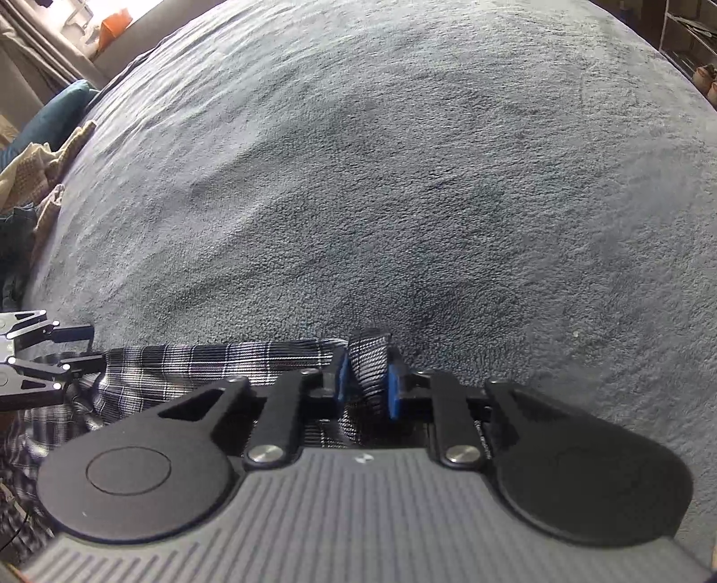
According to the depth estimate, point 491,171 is 18cm from the camera.
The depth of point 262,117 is 28cm.
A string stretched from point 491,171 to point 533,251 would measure 6cm.
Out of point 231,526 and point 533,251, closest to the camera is point 231,526.
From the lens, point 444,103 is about 21cm away.
